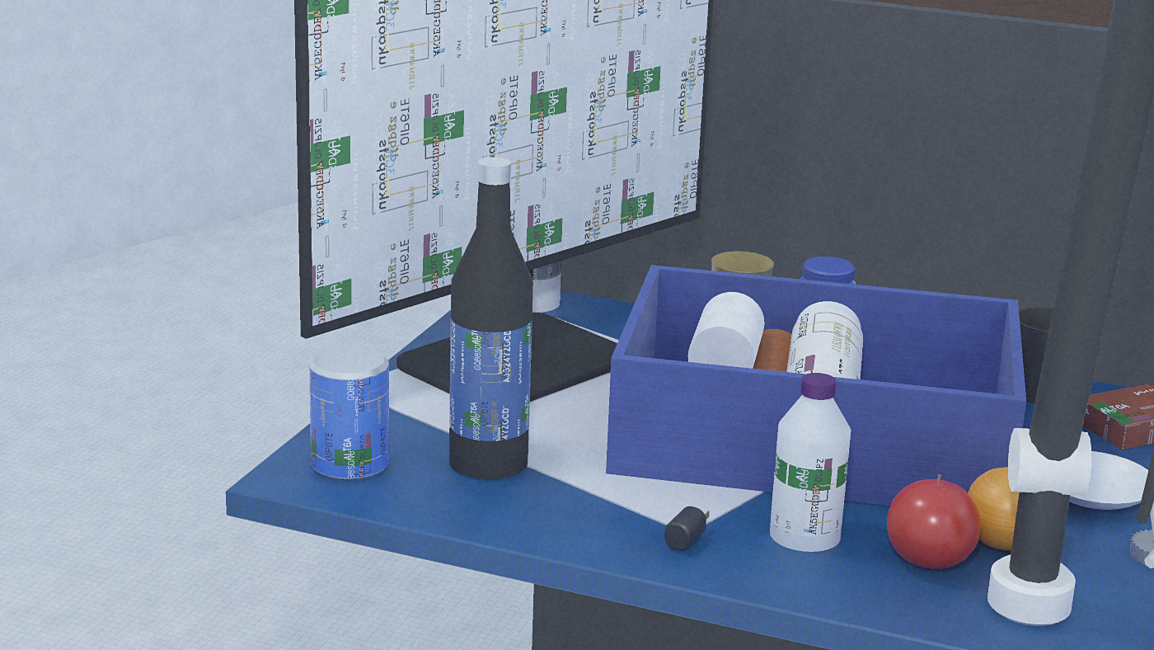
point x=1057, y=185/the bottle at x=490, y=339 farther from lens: Point x=1057, y=185.
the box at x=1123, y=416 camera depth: 1.96 meters.
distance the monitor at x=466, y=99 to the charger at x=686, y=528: 0.50 meters.
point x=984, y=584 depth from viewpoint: 1.68 meters.
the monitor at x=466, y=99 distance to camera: 1.92 meters.
